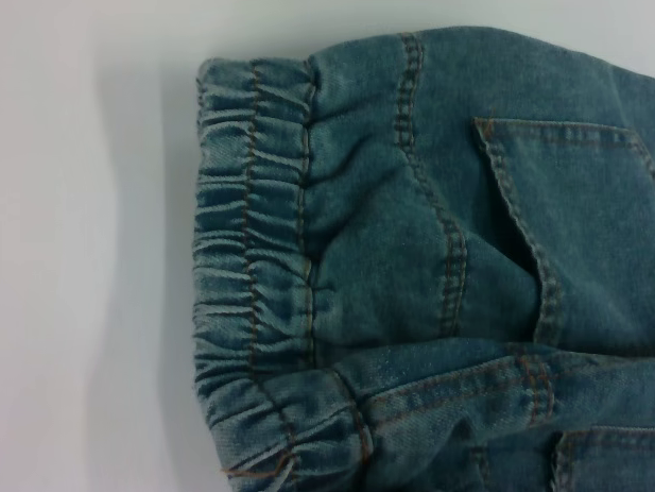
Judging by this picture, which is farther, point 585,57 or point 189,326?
point 585,57

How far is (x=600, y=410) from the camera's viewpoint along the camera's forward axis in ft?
0.86

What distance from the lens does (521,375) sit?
9.86 inches

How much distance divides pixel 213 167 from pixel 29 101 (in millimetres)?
63

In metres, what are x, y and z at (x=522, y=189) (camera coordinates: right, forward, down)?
(0.089, 0.297, -0.026)

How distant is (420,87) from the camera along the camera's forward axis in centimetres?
28.1

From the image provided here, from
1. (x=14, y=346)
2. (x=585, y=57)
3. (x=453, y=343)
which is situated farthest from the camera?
(x=585, y=57)

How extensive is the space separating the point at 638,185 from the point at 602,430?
0.430 ft

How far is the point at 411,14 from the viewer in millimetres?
299

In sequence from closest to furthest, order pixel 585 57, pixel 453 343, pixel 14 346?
pixel 14 346 → pixel 453 343 → pixel 585 57

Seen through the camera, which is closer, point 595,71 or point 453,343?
point 453,343

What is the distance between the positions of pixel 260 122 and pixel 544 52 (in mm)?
169

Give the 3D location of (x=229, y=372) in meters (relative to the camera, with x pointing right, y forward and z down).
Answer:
(-0.032, 0.214, 0.042)

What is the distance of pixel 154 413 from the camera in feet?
0.67

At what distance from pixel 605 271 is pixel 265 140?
180 mm

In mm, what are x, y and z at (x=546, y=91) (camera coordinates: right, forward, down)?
(107, 322, -76)

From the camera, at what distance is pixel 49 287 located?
200 millimetres

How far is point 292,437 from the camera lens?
0.21m

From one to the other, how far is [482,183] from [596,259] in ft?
0.23

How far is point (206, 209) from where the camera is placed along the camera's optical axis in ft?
0.72

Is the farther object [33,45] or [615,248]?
[615,248]

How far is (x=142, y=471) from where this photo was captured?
0.656ft

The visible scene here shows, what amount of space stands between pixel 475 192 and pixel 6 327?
0.629ft
